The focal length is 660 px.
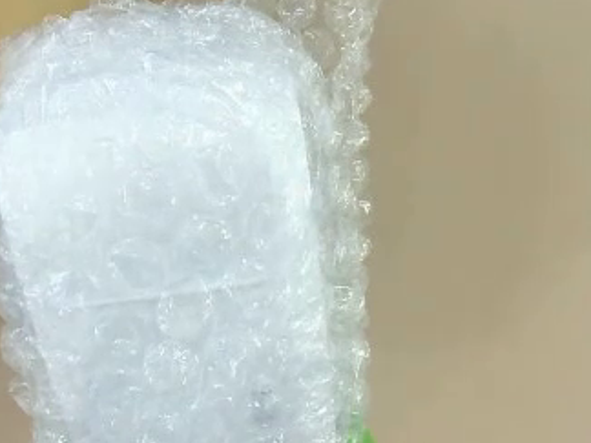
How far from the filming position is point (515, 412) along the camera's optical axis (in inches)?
20.39

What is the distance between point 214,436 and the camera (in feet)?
0.340

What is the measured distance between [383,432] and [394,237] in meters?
0.163

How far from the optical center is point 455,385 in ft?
1.648

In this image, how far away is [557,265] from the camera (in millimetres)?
481

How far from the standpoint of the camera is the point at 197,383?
0.101m

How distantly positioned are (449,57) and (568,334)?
0.791ft

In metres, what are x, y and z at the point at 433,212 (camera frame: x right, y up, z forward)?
(0.096, 0.006, 0.456)

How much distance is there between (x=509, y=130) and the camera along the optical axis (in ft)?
1.460

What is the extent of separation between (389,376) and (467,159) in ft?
0.563

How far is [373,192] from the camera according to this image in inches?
17.60

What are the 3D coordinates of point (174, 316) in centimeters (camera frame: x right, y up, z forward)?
(-1.8, -1.4, 9.7)

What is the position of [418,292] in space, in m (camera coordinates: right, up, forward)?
(0.090, -0.051, 0.474)

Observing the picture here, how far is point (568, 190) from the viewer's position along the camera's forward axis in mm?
463

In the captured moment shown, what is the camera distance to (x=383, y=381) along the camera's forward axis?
1.619 feet

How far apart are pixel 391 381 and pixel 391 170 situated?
164mm

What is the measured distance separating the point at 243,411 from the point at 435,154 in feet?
1.194
